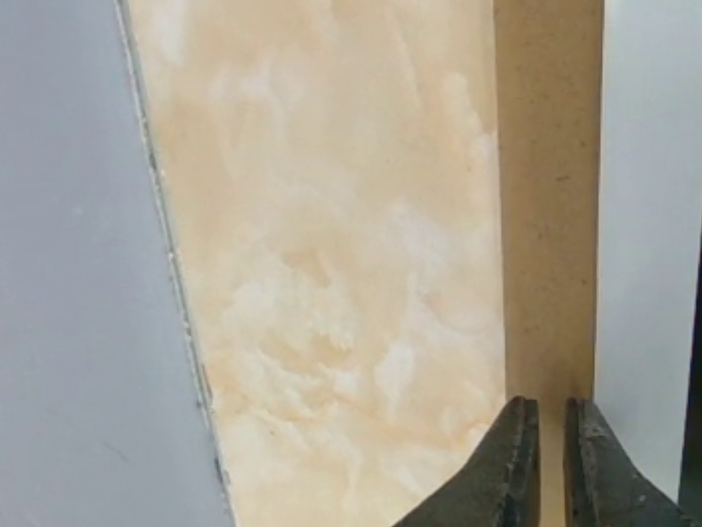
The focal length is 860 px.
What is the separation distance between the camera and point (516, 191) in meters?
0.143

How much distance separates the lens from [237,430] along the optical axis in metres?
0.207

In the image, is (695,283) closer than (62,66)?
Yes

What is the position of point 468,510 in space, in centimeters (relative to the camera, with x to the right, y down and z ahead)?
(1.3, 2.7, 9.2)

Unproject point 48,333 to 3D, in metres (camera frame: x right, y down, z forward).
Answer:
(-0.079, 0.019, 0.254)

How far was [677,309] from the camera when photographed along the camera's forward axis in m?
0.129

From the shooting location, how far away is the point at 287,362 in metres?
0.191

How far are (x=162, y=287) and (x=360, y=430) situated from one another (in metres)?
0.117

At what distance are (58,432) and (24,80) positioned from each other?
0.307 ft

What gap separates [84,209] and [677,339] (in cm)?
18.2

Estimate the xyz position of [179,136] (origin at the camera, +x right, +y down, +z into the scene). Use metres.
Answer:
(-0.034, -0.026, 0.192)

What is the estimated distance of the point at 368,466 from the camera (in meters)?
0.185

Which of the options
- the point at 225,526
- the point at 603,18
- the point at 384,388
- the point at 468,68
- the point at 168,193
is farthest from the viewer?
the point at 225,526

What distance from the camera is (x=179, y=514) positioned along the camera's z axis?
0.290 meters

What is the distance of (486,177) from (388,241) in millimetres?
26

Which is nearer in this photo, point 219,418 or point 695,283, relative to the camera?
point 695,283

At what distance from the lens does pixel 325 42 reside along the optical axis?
0.163m

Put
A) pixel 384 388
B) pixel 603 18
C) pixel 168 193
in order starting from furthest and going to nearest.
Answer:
pixel 168 193, pixel 384 388, pixel 603 18

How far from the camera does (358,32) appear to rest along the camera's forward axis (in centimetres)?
15.7

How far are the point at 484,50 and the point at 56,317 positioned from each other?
15.9 cm

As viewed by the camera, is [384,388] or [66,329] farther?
[66,329]

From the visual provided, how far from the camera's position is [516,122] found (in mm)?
139

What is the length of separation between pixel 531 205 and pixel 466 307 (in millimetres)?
26
